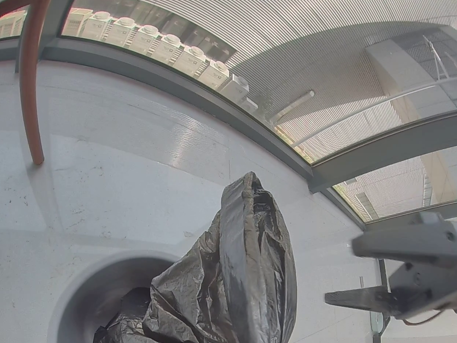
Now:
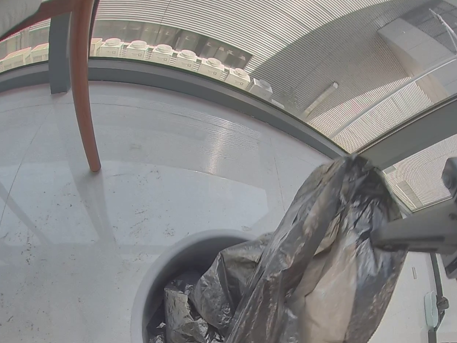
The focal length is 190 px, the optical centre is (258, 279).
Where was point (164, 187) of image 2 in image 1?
[106, 186]
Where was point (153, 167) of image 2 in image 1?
[98, 162]
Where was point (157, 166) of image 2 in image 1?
[102, 161]
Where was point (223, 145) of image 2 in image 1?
[176, 144]
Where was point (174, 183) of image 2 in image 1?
[117, 181]
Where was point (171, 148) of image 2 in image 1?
[120, 143]
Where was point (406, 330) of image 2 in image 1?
[351, 336]
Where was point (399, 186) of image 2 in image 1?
[357, 196]
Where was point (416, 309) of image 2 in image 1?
[361, 316]
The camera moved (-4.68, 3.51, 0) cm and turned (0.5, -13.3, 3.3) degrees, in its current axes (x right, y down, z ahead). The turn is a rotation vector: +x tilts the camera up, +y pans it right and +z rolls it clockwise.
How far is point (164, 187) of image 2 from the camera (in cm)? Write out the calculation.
Match in image 1: (106, 186)
Lens distortion: too large to triangulate
Estimated depth ≈ 44.9 cm
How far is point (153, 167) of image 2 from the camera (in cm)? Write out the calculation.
Match in image 1: (98, 162)
Lens distortion: too large to triangulate
Estimated depth ≈ 44.0 cm
